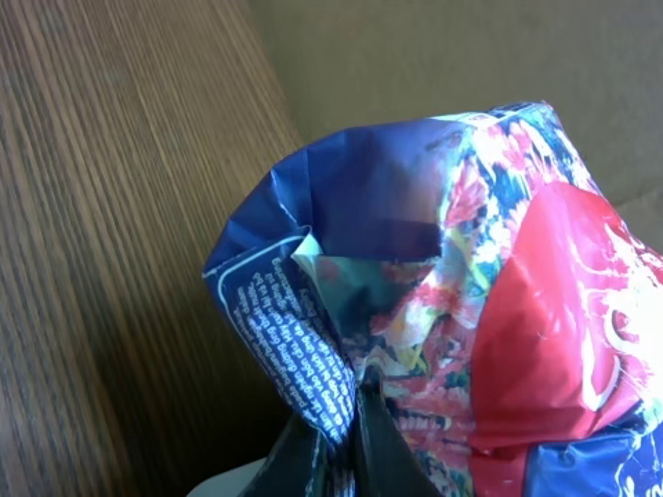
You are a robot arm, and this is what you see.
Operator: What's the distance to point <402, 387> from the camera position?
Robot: Its depth is about 84 mm.
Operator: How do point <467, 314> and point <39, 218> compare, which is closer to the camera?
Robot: Point <467, 314>, it seems.
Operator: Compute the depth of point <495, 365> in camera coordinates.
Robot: About 83 mm.
